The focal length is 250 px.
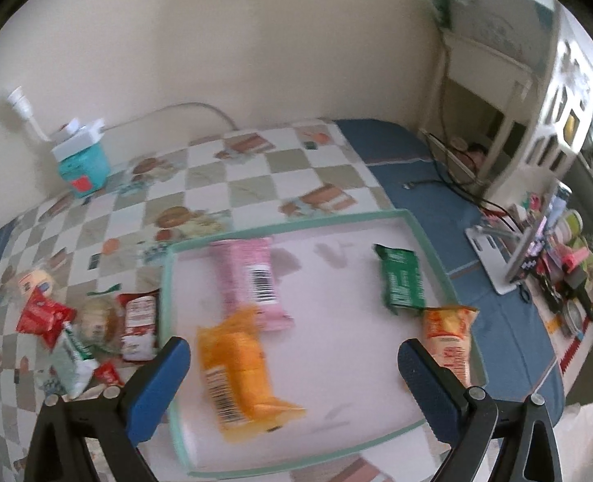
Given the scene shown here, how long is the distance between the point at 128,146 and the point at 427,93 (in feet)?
2.242

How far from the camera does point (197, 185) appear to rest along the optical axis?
35.4 cm

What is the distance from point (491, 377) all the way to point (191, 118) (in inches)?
24.21

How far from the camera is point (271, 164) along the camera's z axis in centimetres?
38.5

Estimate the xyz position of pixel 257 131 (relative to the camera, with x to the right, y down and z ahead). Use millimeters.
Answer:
(-72, -207, 437)

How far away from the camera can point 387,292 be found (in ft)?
0.772

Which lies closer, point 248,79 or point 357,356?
point 357,356

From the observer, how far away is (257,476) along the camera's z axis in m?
0.141

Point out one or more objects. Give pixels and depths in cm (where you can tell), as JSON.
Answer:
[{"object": "pink bar", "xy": [253, 282], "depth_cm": 21.7}, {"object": "orange chip bag", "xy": [451, 345], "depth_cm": 17.8}, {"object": "phone stand", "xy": [508, 264]}, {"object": "green packet", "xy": [400, 280], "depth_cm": 23.5}, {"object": "orange packet", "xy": [239, 366], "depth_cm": 16.3}]

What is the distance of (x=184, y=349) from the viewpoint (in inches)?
3.61

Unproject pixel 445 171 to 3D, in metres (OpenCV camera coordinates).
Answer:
(0.290, -0.143, 0.414)

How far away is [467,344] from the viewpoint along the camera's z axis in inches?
7.05

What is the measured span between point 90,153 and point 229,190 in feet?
0.929

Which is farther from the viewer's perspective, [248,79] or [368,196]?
[248,79]

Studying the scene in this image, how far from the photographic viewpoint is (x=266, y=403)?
0.152 metres

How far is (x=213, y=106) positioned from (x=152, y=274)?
32.6cm

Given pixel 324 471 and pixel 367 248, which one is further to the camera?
pixel 367 248

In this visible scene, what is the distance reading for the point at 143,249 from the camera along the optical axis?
0.280 meters
